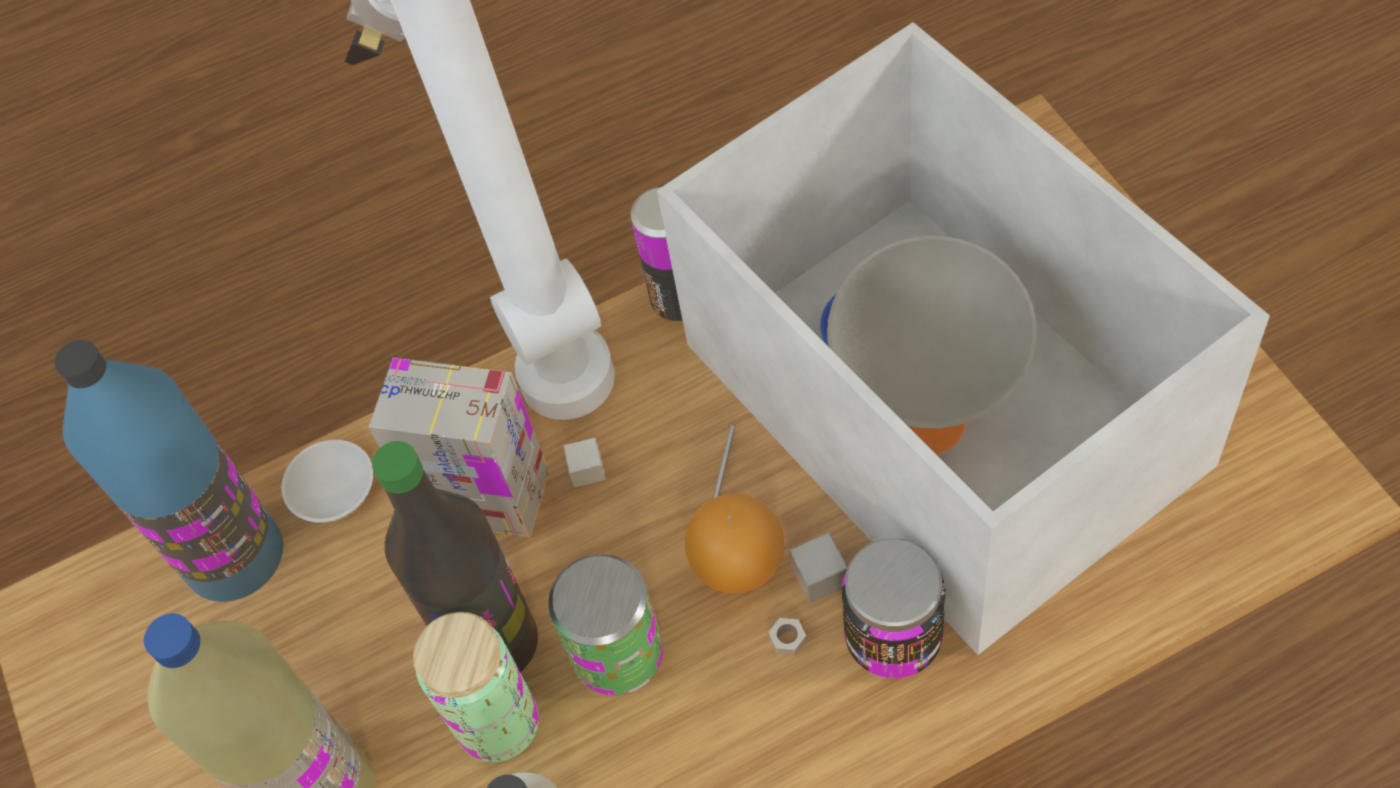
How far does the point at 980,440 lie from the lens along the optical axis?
1361mm

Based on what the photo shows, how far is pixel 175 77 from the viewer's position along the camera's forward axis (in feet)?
8.97

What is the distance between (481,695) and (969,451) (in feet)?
1.52

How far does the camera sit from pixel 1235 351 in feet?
3.77

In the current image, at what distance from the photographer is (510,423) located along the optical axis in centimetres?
126.7

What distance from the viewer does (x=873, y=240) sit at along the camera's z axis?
1479 millimetres

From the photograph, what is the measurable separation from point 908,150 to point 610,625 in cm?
52.0

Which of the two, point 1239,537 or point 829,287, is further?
point 829,287

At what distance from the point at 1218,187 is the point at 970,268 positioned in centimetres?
122.0

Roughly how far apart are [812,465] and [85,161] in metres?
1.77

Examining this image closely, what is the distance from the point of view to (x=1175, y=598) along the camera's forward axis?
1.27 meters

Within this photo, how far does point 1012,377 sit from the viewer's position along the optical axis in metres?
1.28

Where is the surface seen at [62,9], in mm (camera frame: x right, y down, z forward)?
(-1118, -674, 2848)

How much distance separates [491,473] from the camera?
1268 millimetres

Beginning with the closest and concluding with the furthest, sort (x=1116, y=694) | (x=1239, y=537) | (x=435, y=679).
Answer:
1. (x=435, y=679)
2. (x=1239, y=537)
3. (x=1116, y=694)

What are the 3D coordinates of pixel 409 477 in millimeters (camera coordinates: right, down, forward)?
(-189, 54, 1055)

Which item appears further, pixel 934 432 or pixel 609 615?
pixel 934 432
